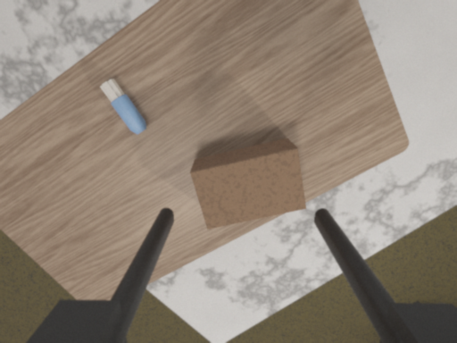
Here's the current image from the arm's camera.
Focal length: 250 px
What lateral offset do the fingertips have to make up to be aligned with the box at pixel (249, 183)? In m, please. Tell me briefly.
Answer: My estimate is 0.008 m right.
Are my fingertips within 0.3 m of the plug? Write 1 for yes and 0 for no.
Answer: 1
Pixel (212, 21) sits on which side of the fingers, left or right? Tell me briefly.
Answer: Left, as far as I can tell.
Is 0.1 m more than the distance from the fingertips to pixel (374, 100)? Write 1 for yes and 0 for no.
Answer: 0
how far ahead of the gripper tips is pixel (212, 21) along its axis
In m, please. Tell me briefly.
Answer: It's 0.107 m.
Q: in the gripper frame, how should the end effector translate to align with pixel (173, 19)? In m, please. Reply in plain English.
Answer: Needs 0.055 m left and 0.118 m up to point at pixel (173, 19).
